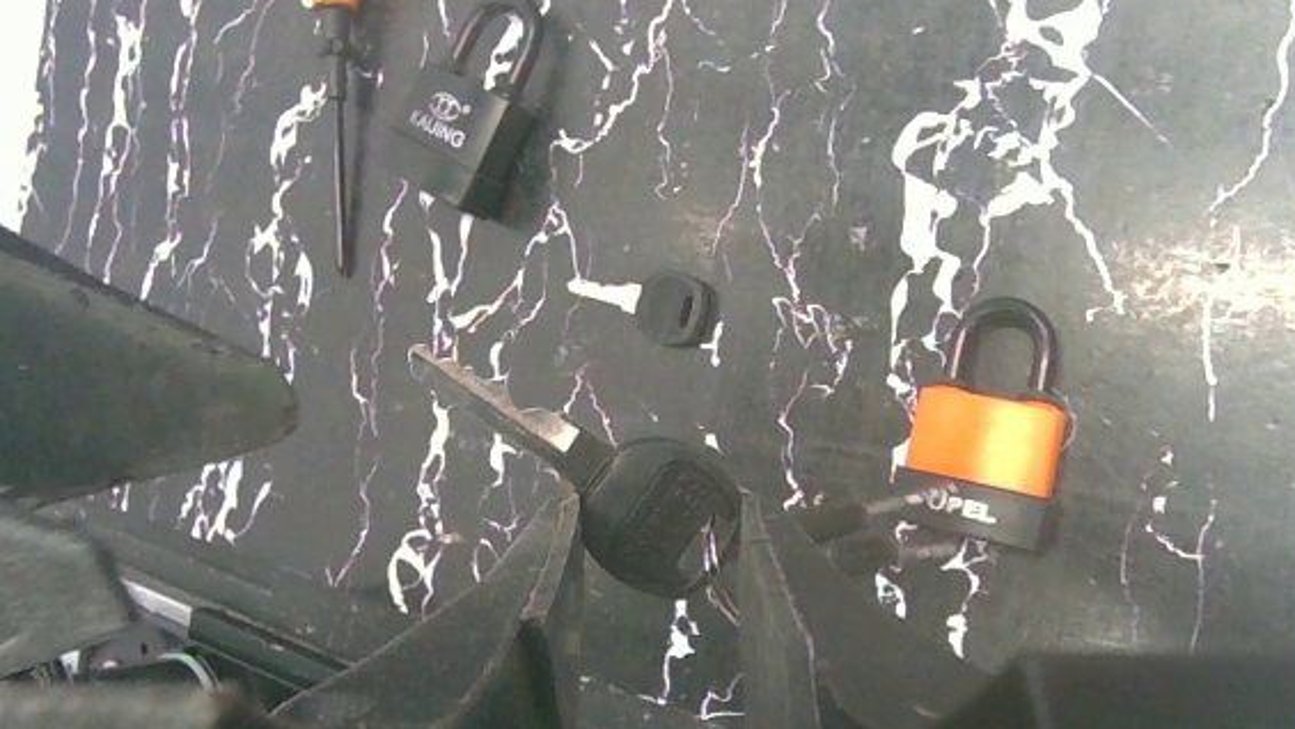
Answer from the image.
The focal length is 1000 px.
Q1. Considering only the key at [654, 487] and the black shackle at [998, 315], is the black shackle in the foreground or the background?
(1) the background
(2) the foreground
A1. 1

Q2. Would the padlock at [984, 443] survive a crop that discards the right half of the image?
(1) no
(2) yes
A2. 1

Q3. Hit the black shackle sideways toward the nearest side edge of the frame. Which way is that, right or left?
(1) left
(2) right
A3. 2

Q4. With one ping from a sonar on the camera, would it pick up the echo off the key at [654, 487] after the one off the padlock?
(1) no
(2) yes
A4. 1

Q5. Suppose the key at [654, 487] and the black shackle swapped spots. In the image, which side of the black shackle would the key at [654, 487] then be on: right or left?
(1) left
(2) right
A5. 2

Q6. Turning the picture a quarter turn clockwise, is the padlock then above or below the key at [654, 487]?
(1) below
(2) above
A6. 1

